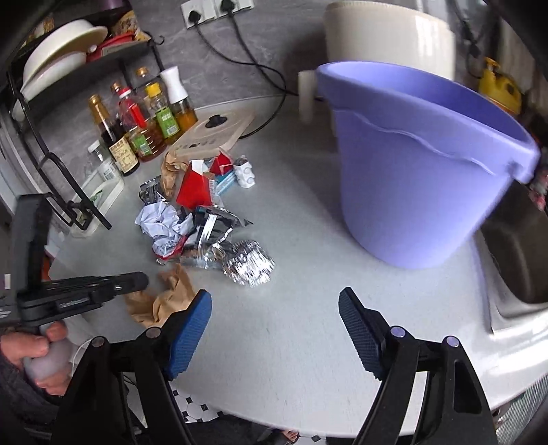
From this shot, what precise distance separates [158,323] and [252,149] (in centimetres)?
32.3

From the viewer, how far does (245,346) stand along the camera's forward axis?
0.169 meters

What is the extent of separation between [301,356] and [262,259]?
0.095 meters

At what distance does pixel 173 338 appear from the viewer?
0.067 metres

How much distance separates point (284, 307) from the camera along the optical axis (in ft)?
0.613

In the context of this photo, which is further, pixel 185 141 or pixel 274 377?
pixel 185 141

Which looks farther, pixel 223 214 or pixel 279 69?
pixel 279 69

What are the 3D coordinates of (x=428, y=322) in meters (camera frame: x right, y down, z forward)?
(0.145, 0.083, 0.145)

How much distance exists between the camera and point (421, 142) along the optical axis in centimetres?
7.3

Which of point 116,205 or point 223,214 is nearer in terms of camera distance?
point 223,214

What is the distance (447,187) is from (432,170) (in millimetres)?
16

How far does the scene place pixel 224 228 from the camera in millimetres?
208

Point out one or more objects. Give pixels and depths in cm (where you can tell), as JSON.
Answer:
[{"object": "beige appliance", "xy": [387, 37]}, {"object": "black dish rack", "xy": [64, 83]}, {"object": "sink", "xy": [514, 257]}, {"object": "purple bucket", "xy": [417, 170], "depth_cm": 9.1}]

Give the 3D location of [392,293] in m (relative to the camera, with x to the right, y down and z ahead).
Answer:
(0.113, 0.057, 0.172)

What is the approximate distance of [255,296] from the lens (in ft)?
0.652

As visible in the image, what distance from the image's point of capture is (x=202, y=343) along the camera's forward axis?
0.175m

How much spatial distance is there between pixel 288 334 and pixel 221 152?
26.4 centimetres

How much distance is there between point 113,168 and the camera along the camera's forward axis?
16.71 inches
